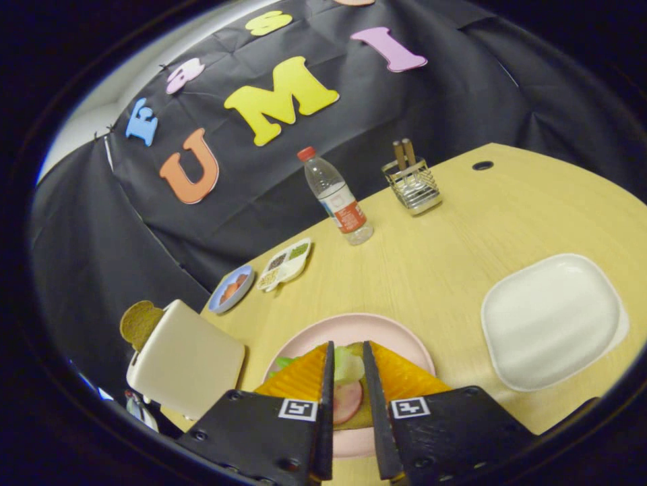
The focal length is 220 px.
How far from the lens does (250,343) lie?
0.358 metres

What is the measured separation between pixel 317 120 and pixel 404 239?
587 mm

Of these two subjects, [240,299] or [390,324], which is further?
[240,299]

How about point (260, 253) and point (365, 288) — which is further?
point (260, 253)

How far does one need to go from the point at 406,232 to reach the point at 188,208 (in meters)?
0.905

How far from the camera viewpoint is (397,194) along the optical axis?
0.410m

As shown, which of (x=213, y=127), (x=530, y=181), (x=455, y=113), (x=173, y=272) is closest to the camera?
(x=530, y=181)

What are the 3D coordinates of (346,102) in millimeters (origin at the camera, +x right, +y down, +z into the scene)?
(58, -558, 600)

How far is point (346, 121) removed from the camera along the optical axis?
0.636m

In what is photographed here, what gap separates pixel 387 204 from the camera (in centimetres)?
53.4

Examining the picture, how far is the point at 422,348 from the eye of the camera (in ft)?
0.487

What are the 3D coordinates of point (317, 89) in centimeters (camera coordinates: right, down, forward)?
(-5.1, -62.2, 57.9)

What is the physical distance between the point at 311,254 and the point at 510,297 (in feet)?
1.462

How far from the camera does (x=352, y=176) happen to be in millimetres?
738

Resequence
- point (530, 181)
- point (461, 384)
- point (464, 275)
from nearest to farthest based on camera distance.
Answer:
point (461, 384)
point (464, 275)
point (530, 181)

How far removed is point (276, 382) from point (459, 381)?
0.513ft

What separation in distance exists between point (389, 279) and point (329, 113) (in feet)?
2.194

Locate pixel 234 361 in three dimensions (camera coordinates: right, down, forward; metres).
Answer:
(-0.160, 0.225, 0.292)

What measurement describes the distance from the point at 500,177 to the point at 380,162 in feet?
1.452

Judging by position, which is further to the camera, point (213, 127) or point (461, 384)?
point (213, 127)

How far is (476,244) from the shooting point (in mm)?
250

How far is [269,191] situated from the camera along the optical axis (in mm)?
788

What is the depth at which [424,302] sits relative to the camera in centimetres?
23.1
